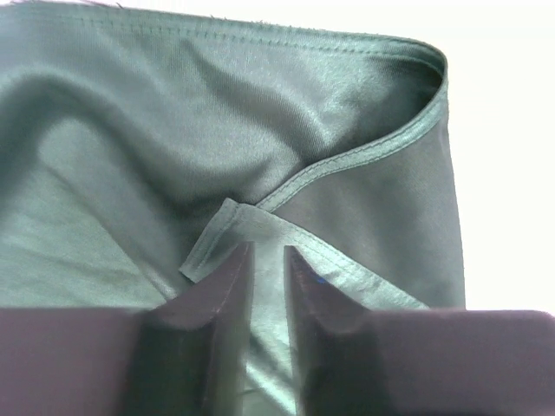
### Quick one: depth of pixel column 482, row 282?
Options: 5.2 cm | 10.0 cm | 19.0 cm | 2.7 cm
19.0 cm

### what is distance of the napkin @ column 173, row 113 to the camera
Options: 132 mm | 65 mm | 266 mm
132 mm

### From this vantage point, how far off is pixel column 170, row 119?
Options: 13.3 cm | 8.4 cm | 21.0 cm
13.3 cm

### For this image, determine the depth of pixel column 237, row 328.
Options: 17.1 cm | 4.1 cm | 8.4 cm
8.4 cm

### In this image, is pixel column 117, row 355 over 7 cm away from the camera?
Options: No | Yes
No

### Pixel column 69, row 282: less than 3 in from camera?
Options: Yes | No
No

